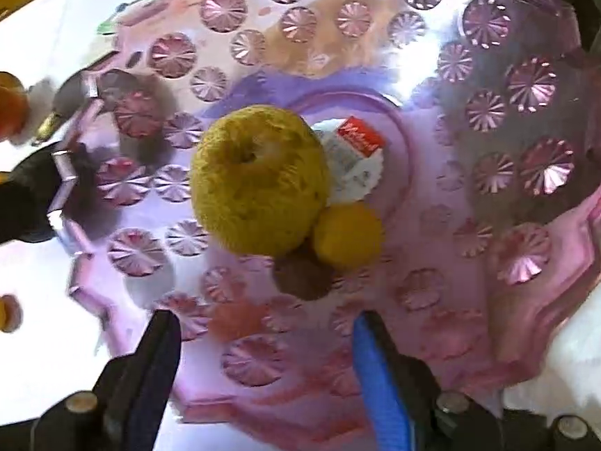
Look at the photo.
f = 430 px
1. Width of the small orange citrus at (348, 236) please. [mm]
About 35mm
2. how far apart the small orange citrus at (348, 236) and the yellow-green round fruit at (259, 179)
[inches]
About 1.9in
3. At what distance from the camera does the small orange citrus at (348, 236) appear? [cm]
About 19.3cm
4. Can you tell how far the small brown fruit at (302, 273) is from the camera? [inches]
About 8.6in
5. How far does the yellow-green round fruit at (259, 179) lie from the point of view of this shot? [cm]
About 18.8cm
